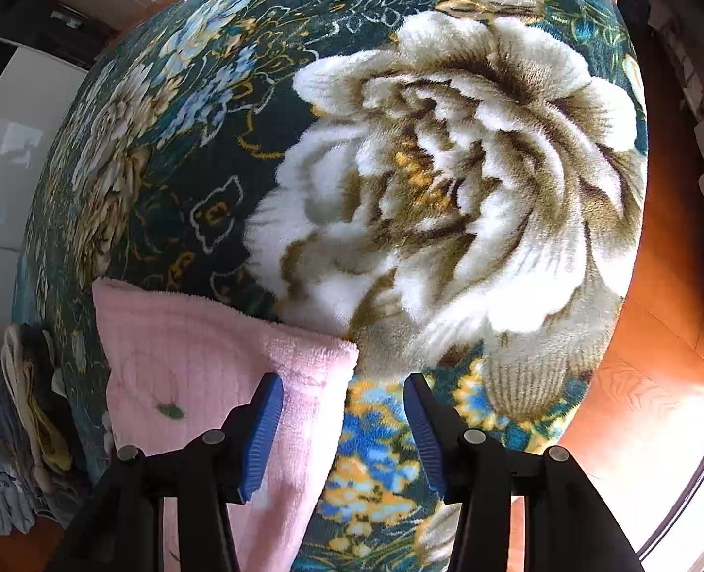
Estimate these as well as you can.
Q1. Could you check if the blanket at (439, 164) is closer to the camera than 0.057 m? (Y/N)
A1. N

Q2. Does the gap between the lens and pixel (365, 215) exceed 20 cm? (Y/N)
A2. N

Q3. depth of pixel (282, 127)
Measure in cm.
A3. 17.0 cm

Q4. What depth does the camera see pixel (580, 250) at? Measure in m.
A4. 0.116 m

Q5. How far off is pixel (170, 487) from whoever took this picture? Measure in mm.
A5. 56 mm

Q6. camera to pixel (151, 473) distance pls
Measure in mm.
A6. 57 mm

